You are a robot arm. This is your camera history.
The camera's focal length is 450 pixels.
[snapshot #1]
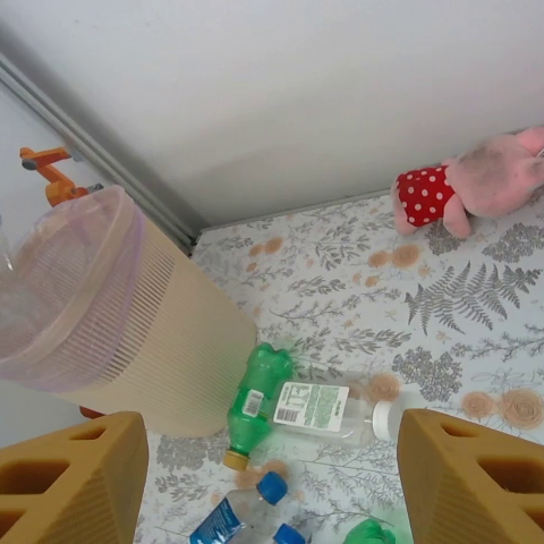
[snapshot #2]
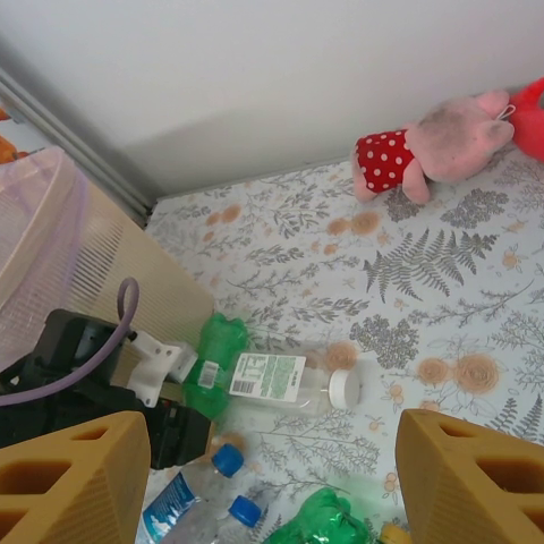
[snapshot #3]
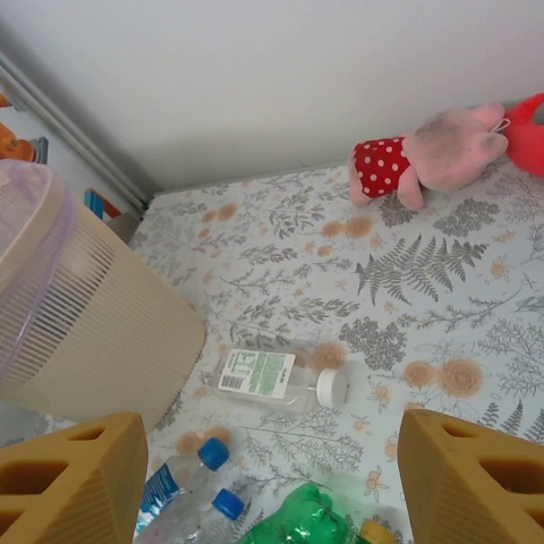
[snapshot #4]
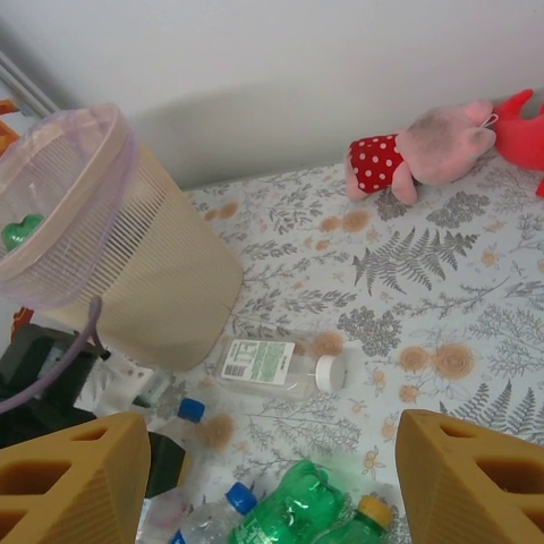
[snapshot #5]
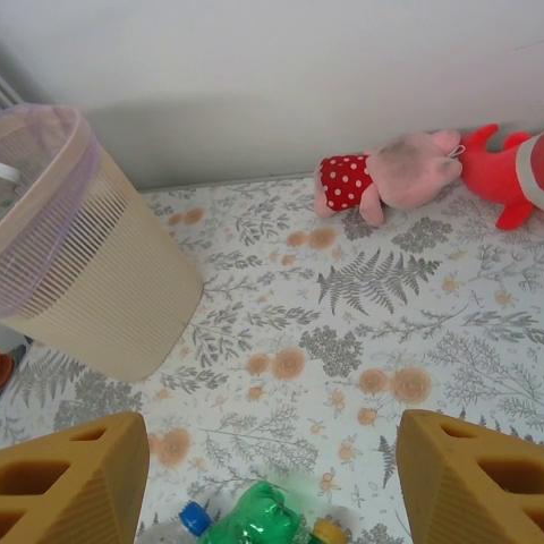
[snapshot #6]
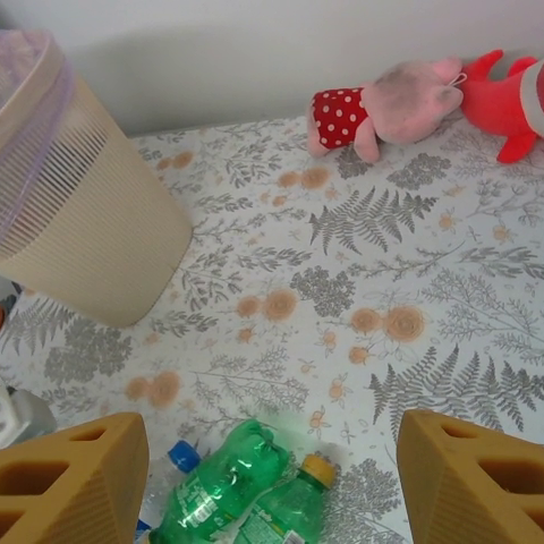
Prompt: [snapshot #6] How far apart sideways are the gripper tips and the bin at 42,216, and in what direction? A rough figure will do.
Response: Left: 0.23m

